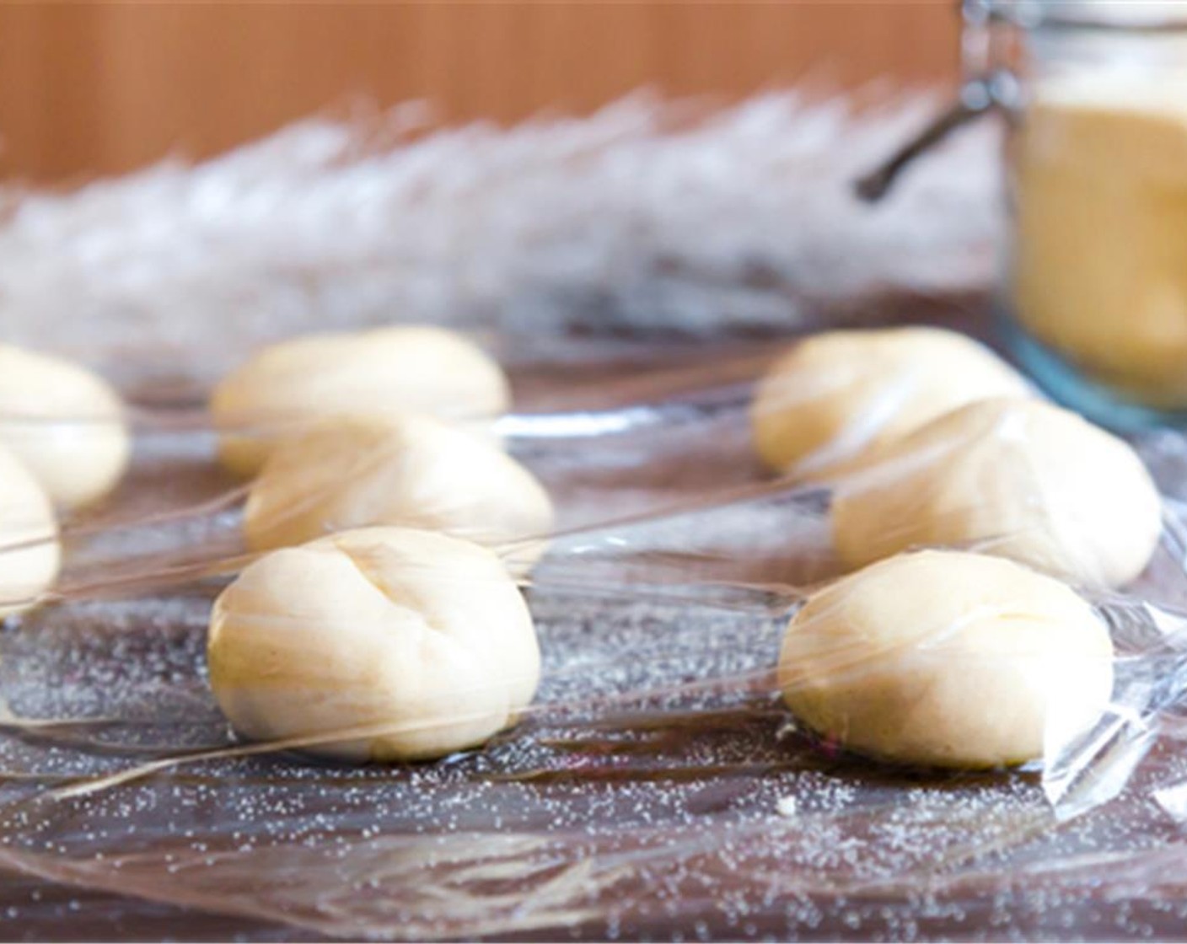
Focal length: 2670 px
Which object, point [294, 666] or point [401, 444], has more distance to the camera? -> point [401, 444]
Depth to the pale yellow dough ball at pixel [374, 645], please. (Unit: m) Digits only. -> 0.518
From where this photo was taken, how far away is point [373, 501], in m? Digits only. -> 0.588
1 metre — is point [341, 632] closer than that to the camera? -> Yes.
